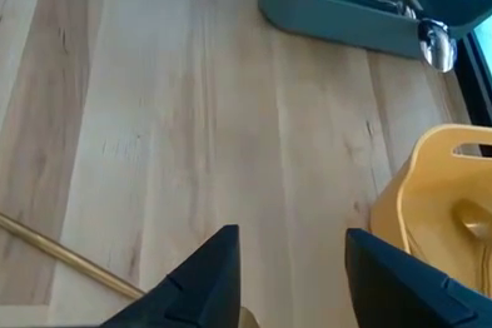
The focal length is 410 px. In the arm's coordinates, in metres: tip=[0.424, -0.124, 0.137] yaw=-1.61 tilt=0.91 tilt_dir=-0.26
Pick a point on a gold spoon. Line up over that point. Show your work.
Gold spoon: at (480, 242)
Where the gripper would land: (214, 326)
Offset right in the image ≈ 0.191 m
Offset up in the image ≈ 0.067 m
Image right, in the arm's axes = (cos(yaw), sin(yaw)) = (cos(-1.61), sin(-1.61)) = (-0.039, -0.999)
Image up, in the arm's axes = (-sin(yaw), cos(yaw)) = (0.999, -0.039)
Move = offset right × image right + offset up × image up = 0.191 × (-0.039, -0.999) + 0.067 × (0.999, -0.039) = (0.059, -0.193) m
New position = tip + move = (0.424, -0.124) + (0.059, -0.193) = (0.483, -0.317) m
Length of the move = √(0.059² + (-0.193)²) = 0.202 m
Lined up to begin with (within 0.02 m)? 0.202 ≥ 0.02, so no
